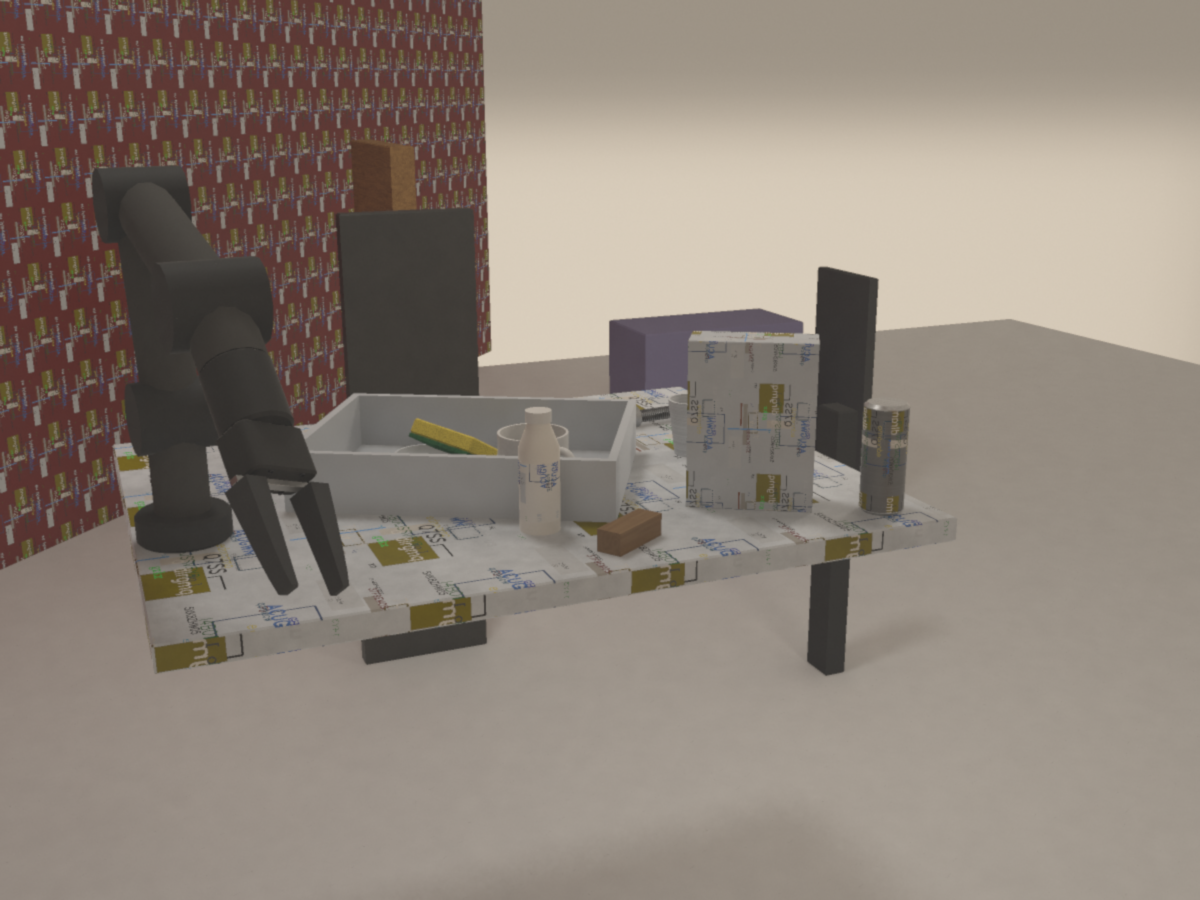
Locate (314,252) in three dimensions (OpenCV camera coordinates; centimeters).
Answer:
(-111.8, -77.3, 498.9)

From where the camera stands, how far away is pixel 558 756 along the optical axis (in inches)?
103.29

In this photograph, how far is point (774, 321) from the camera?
3.834m

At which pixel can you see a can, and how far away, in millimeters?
(884, 456), 1488 millimeters

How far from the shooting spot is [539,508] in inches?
56.78

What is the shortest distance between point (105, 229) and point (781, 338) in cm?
76.2

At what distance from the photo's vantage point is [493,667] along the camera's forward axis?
3.024 meters

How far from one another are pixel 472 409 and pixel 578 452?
160 millimetres

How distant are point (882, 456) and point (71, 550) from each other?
3006 millimetres

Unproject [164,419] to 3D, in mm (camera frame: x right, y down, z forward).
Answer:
(-466, -33, 1364)

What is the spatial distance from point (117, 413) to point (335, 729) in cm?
176.6

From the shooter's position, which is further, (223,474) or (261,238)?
(261,238)

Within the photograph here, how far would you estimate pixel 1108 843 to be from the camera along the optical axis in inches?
91.22

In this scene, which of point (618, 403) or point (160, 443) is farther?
point (618, 403)

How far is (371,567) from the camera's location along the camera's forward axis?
1358 mm

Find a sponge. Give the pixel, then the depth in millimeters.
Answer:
(449,440), 1594 millimeters

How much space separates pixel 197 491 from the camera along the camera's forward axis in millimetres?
1412

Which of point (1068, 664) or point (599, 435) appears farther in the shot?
point (1068, 664)

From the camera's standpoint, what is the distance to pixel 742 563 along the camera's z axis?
1.403 meters
